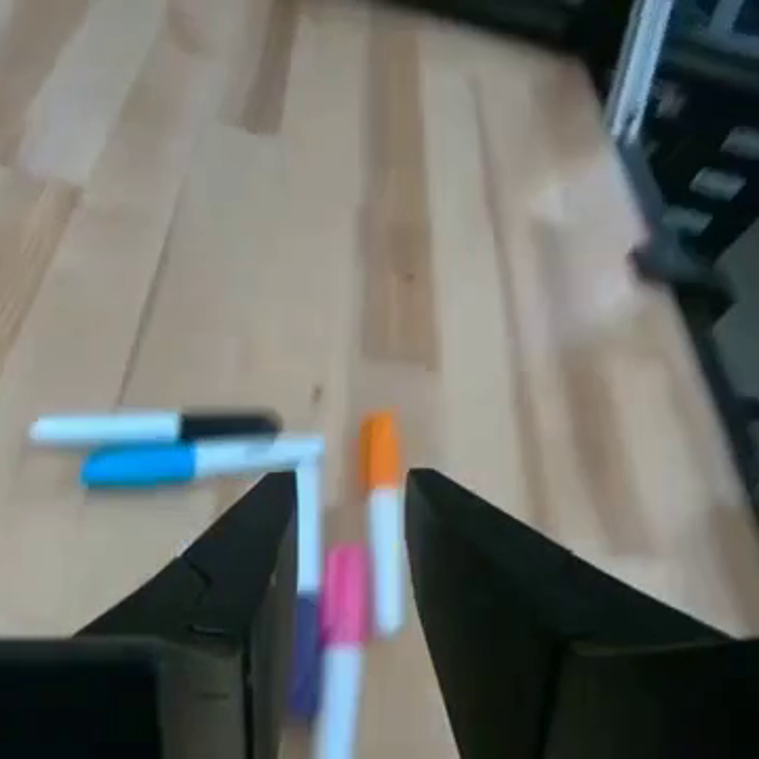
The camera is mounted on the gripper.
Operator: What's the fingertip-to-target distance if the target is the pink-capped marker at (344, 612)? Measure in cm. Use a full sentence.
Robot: From the fingertips, the distance to the pink-capped marker at (344, 612) comes to 12.1 centimeters.
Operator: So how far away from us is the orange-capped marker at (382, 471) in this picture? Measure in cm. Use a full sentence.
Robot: The depth of the orange-capped marker at (382, 471) is 25.5 centimeters.
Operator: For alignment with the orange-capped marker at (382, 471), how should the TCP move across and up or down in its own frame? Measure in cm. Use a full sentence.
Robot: The sideways and vertical offset from the gripper's axis to the orange-capped marker at (382, 471) is 2.2 centimeters to the right and 6.1 centimeters down.
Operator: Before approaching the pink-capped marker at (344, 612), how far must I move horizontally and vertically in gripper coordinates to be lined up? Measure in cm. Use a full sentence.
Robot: The alignment correction needed for the pink-capped marker at (344, 612) in the tool frame is 0.5 centimeters to the right and 8.7 centimeters down.
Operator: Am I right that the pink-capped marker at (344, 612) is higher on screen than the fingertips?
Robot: No.
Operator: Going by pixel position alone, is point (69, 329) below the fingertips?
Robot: No.
